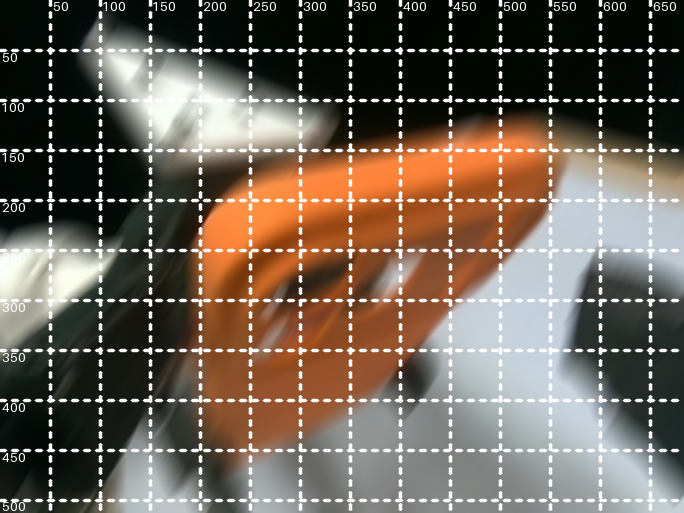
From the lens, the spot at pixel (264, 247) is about 7.8 cm away.
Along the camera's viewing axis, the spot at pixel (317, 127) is 16.2 cm out.
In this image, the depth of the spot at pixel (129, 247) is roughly 18.0 cm.
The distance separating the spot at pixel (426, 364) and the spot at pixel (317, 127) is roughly 9.9 cm.
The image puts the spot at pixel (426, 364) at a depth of 18.3 cm.
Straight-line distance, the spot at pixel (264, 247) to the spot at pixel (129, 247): 12.5 cm.
